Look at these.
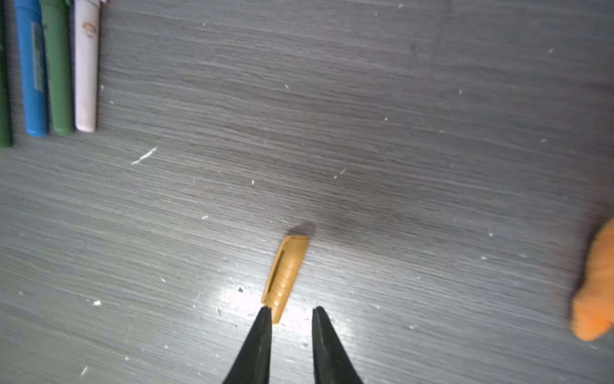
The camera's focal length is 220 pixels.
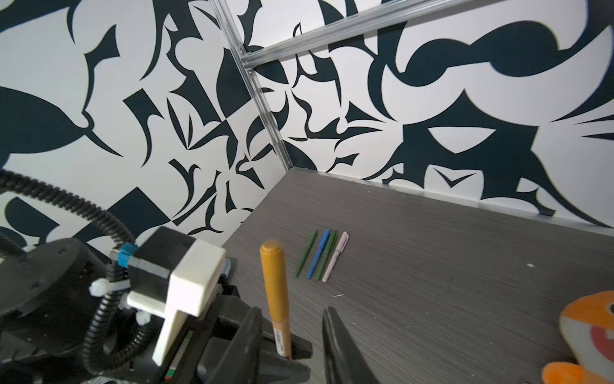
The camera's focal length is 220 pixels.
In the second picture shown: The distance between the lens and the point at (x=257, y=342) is 8.3 centimeters.
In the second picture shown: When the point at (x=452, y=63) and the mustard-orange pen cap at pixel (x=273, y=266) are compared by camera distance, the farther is the point at (x=452, y=63).
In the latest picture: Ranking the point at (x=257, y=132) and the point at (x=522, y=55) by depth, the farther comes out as the point at (x=257, y=132).
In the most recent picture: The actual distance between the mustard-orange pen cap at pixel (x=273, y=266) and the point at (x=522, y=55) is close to 50.5 centimeters.
